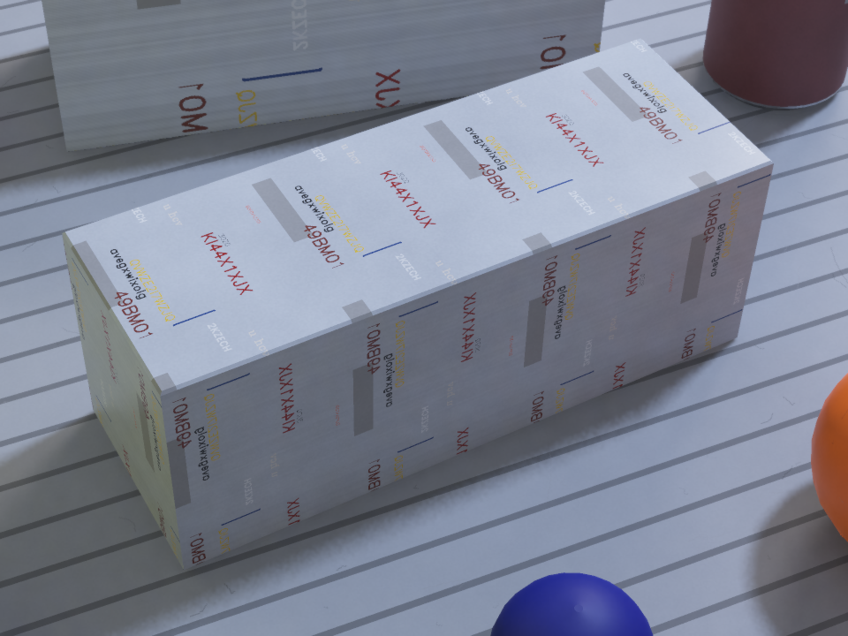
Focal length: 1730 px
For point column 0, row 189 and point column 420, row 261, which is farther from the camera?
point column 0, row 189

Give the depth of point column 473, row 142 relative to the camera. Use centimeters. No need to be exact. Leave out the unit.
50

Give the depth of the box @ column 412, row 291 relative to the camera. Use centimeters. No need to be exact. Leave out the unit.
46

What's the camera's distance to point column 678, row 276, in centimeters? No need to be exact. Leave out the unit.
51

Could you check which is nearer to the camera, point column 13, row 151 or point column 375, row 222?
point column 375, row 222

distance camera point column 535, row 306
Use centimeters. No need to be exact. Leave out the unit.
49

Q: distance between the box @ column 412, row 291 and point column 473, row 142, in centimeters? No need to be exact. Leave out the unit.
6

